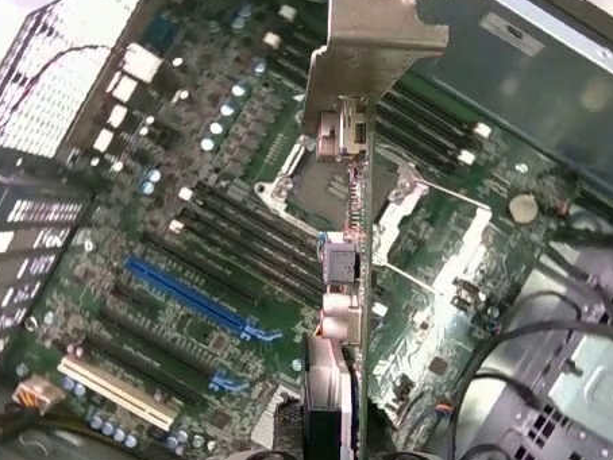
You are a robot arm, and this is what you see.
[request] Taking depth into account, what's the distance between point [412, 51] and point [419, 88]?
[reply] 26.8 centimeters
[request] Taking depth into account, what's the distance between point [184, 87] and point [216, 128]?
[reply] 3.8 centimeters
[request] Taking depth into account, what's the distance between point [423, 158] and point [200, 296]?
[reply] 17.6 centimeters
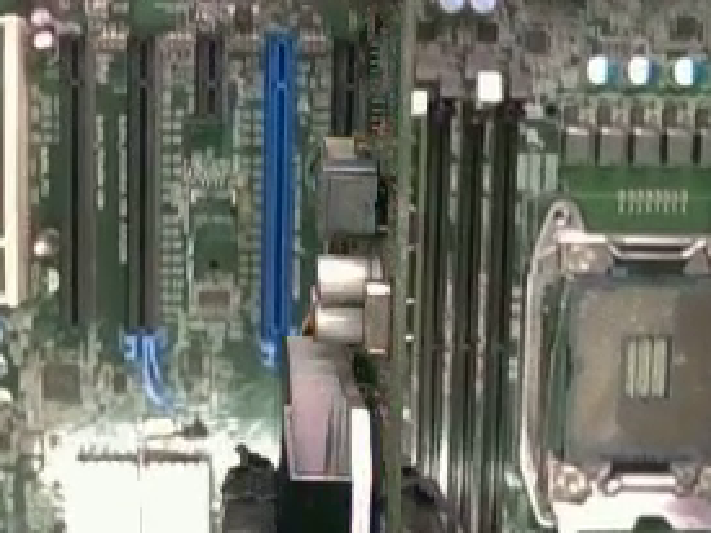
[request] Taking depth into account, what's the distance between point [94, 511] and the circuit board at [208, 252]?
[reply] 8.8 centimeters
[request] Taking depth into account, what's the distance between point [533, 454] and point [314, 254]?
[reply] 9.4 centimeters
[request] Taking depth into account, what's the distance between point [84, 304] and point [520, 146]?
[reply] 14.2 centimeters
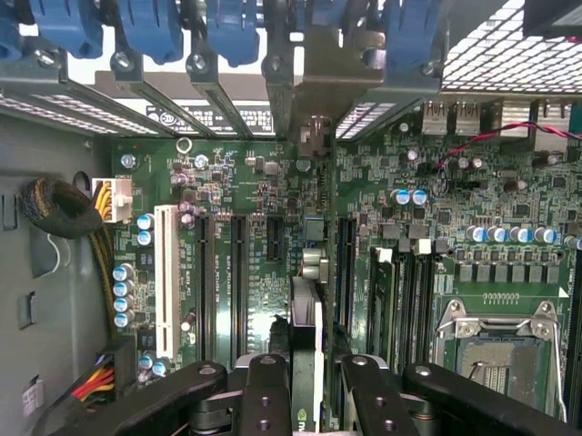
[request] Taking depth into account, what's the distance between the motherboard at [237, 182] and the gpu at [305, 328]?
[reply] 10.6 centimeters
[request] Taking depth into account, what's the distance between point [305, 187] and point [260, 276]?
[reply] 5.8 centimeters
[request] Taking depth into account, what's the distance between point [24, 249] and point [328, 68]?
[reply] 14.4 centimeters
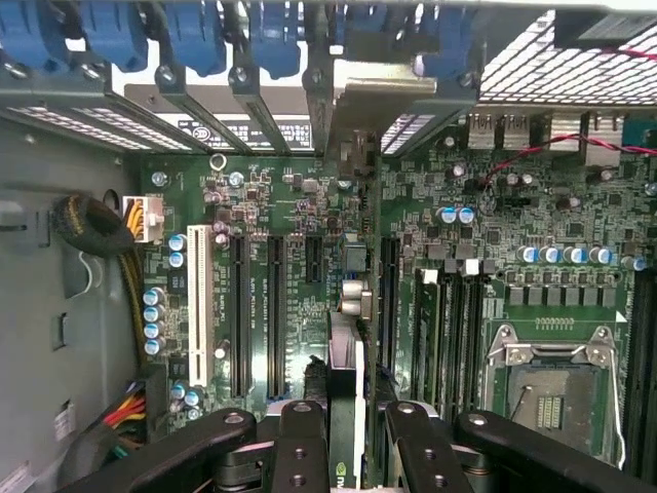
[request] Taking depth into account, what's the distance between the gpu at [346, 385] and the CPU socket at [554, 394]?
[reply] 16.7 centimeters
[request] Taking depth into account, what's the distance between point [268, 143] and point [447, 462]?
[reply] 15.5 centimeters
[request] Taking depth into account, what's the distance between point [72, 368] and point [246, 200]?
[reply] 11.3 centimeters
